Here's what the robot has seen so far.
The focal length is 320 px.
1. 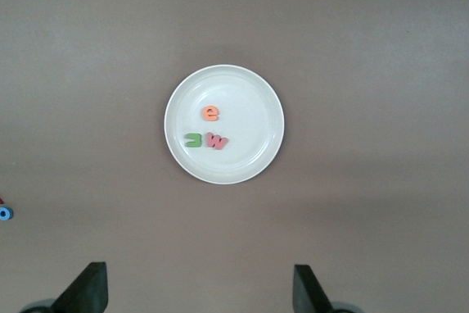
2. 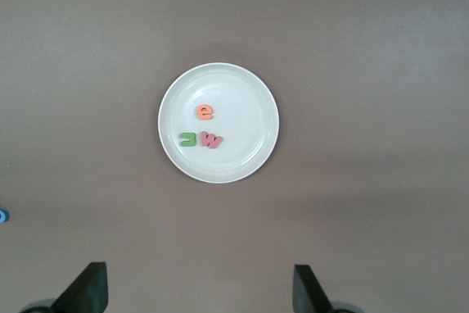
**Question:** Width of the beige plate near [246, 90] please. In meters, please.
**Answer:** Around 0.201m

